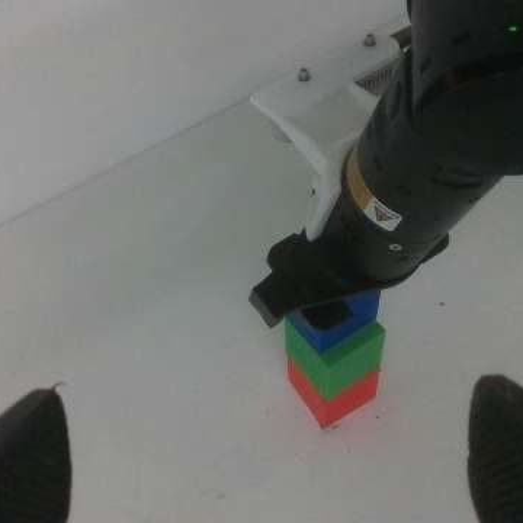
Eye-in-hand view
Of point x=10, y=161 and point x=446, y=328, point x=446, y=328 is lower.
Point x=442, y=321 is 0.0 cm above the table.
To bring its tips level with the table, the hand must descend 37.0 cm.
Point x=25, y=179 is 3.7 cm above the table.
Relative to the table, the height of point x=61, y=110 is 8.9 cm.
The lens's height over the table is 48.2 cm.
